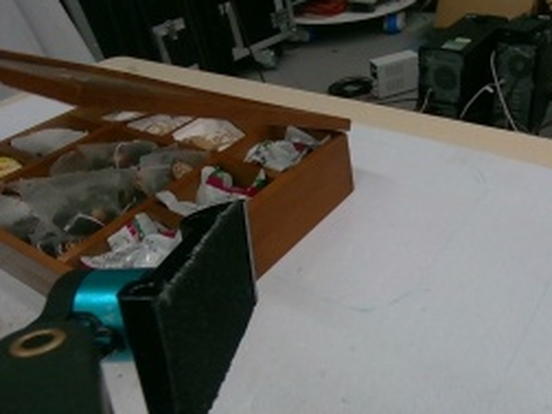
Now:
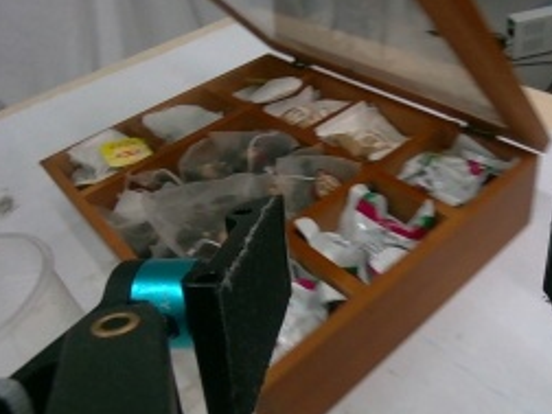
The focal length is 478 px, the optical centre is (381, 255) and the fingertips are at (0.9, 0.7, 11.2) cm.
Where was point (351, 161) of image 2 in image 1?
[200, 151]
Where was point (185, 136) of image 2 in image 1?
[53, 151]
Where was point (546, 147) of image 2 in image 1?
[349, 127]
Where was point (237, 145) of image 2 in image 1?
[104, 153]
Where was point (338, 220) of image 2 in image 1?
[196, 194]
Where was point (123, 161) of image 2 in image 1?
out of view
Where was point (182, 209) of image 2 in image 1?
[56, 199]
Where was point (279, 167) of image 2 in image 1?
[142, 163]
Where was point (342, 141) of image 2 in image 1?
[196, 141]
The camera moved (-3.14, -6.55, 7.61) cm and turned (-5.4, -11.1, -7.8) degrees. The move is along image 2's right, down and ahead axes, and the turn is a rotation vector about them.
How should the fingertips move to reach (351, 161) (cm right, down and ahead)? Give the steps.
In image 1: (200, 151)
Lens distortion: small
Without the rotation = (200, 151) rotated by (5.4, 11.1, 7.8) degrees = (314, 92)
Parallax in y = 92 - 161 = -69 px
Pixels from centre = 92 - 255 = -163 px
Depth = (focal length * move down - pixels from centre * move ahead) / parallax = (478 * (-6.55) - (-163) * 7.61) / (-69) = (-3130.9 - (-1240.43)) / (-69) = -1890.47 / (-69) = 27.4 cm
Right of the camera = (x - centre x) * depth / focal length = (351 - 381) * 27.4 / 478 = -1.7 cm
Down from the camera = (y - centre y) * depth / focal length = (161 - 255) * 27.4 / 478 = -5.4 cm
From the fingertips = (right, down, depth) - fingertips = (-1.7, -5.4, 27.4) - (0.9, 0.7, 11.2) = (-2.6, -6.1, 16.2) cm
Is that point where the fingertips would close? no
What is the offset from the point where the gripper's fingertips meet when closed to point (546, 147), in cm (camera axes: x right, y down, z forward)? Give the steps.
In image 1: (349, 127)
Lens distortion: small
Without the rotation = (349, 127) rotated by (5.4, 11.1, 7.8) degrees = (464, 79)
Parallax in x = 464 - 546 = -82 px
Pixels from centre = 464 - 381 = 83 px
Depth = (focal length * move right - pixels from centre * move ahead) / parallax = (478 * (-3.14) - 83 * 7.61) / (-82) = (-1500.92 - 631.63) / (-82) = -2132.55 / (-82) = 26.0 cm
Right of the camera = (x - centre x) * depth / focal length = (546 - 381) * 26.0 / 478 = 9.0 cm
Down from the camera = (y - centre y) * depth / focal length = (147 - 255) * 26.0 / 478 = -5.9 cm
From the fingertips = (right, down, depth) - fingertips = (9.0, -5.9, 26.0) - (0.9, 0.7, 11.2) = (8.1, -6.6, 14.8) cm
Is that point where the fingertips would close? no
